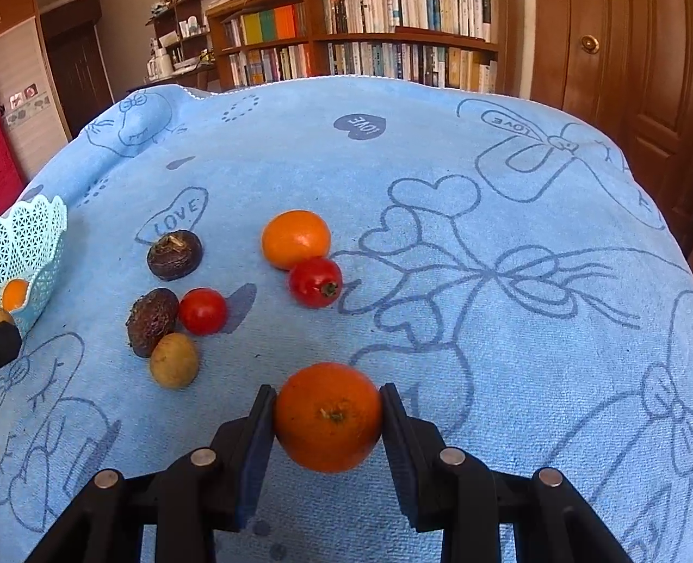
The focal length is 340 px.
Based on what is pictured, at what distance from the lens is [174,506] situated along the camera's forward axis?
53 mm

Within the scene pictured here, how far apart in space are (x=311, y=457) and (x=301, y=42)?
66.48 inches

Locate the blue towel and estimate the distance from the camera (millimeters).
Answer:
(494, 221), 230 millimeters

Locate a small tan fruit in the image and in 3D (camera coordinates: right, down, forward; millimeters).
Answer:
(174, 360), at (-81, 36, 141)

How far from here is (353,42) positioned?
113.6 cm

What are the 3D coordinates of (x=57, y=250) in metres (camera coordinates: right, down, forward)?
(-0.215, -0.029, 0.181)

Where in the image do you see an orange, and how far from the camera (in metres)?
[328, 417], 0.097 metres

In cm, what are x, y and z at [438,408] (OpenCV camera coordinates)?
(4.3, 5.7, 14.0)

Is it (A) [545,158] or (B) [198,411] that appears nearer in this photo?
(B) [198,411]

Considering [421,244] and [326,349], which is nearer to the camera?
[326,349]

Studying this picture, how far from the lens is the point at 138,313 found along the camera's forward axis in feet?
0.511

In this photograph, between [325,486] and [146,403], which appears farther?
[146,403]

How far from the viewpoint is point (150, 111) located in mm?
392

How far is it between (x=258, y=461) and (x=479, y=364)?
0.115 metres

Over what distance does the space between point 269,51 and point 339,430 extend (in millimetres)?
1876

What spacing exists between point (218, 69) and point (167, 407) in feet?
6.975

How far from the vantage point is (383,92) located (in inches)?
16.85

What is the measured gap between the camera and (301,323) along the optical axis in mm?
178

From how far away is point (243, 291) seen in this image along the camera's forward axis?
197mm

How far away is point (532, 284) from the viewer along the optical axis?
0.188m
